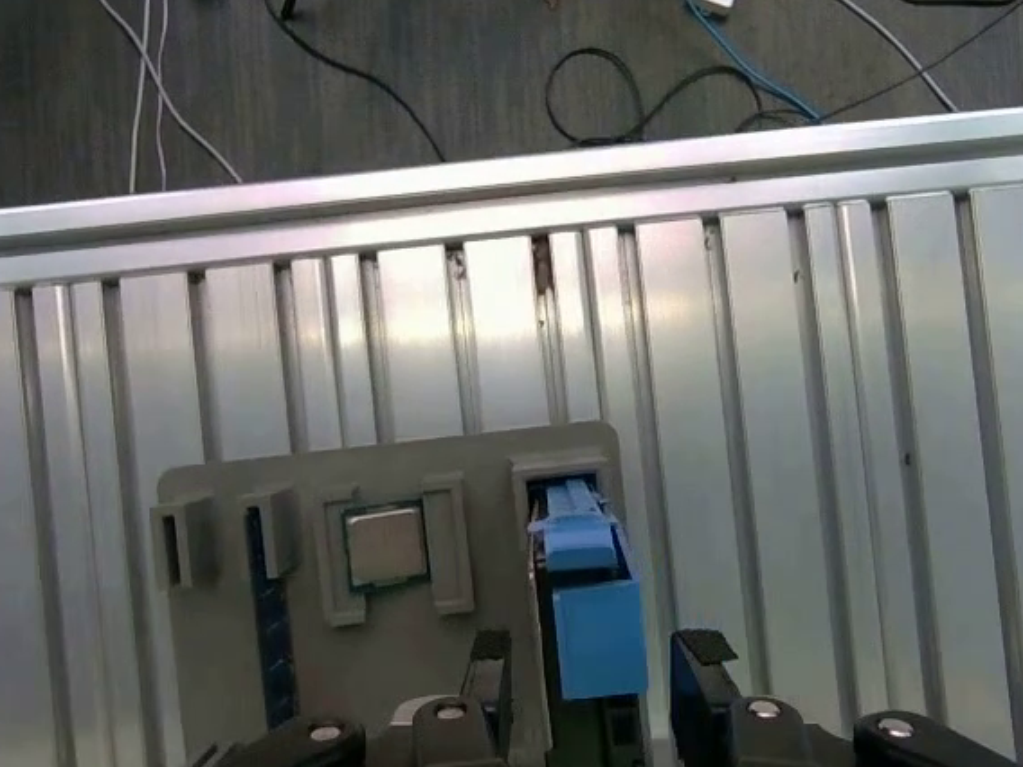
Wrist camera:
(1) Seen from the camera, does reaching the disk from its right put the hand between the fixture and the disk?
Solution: no
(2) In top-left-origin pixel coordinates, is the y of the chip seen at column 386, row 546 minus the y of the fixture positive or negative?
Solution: negative
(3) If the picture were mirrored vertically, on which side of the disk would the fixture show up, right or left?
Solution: left
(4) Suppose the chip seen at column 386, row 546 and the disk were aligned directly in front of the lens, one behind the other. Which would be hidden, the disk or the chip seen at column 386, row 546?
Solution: the chip
